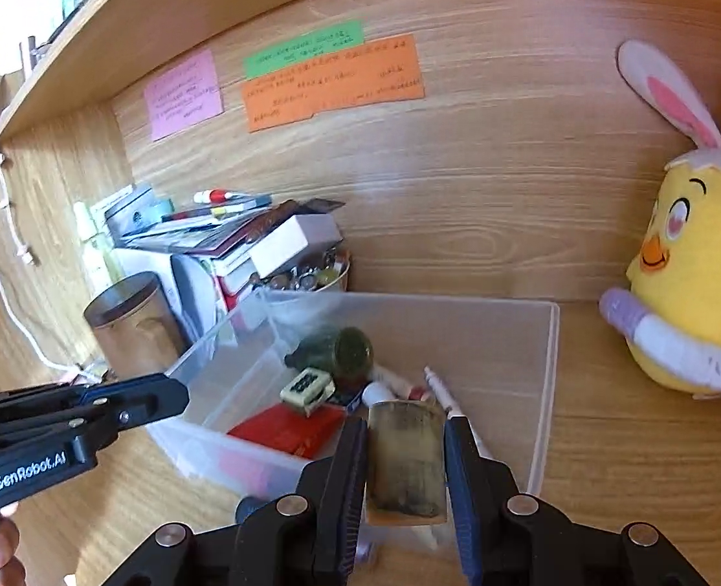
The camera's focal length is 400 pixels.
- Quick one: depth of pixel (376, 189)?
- 41 centimeters
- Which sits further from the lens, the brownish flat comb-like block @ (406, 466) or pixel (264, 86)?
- pixel (264, 86)
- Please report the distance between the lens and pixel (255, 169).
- 46 centimeters
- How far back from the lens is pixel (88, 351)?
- 49 centimeters
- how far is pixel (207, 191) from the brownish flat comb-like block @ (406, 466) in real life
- 49 centimeters
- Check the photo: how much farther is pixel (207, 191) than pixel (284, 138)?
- 8 centimeters
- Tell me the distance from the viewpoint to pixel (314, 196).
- 44 centimeters
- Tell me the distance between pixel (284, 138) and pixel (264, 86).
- 7 centimeters
